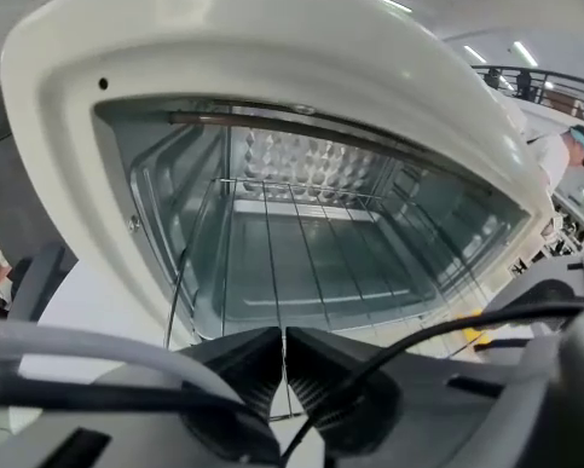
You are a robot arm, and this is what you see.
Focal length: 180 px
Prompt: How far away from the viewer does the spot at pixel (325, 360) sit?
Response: 3 inches

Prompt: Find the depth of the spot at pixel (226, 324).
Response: 6 inches

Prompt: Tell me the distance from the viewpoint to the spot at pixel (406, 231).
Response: 12 inches

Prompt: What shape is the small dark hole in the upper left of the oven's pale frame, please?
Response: Round

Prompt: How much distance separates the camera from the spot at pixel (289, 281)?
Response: 8 inches

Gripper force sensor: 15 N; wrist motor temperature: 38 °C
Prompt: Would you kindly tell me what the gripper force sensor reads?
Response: The gripper force sensor reads 15 N.

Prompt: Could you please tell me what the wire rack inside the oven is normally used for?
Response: It is normally used to hold food while it cooks.

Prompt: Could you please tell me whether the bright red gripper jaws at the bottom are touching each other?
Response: The jaws are black, not red.

